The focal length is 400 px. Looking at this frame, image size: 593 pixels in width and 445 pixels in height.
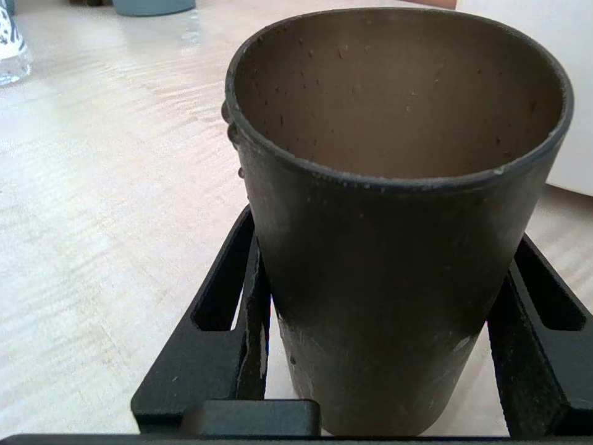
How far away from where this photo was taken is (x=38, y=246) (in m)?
0.24

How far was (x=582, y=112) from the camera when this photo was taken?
200mm

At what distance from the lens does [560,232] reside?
203 millimetres

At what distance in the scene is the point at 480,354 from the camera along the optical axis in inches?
6.04

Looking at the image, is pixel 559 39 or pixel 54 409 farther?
pixel 559 39

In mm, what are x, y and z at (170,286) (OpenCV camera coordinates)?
(-60, 31, 201)

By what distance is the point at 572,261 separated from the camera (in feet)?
0.61

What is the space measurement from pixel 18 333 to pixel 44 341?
0.01m

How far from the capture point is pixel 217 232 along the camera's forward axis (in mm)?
230

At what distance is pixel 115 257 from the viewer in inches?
8.75

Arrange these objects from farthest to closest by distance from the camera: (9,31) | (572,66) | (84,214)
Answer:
(9,31) > (84,214) > (572,66)

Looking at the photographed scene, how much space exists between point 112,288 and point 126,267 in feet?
0.05

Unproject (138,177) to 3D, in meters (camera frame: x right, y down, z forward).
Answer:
(-0.107, -0.030, 0.285)

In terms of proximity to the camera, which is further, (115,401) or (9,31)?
(9,31)

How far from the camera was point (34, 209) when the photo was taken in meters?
0.27

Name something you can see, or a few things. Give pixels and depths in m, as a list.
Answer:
- table (62, 204): 0.266 m

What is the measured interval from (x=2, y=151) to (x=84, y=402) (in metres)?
0.25

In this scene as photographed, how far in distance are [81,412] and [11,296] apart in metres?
0.08
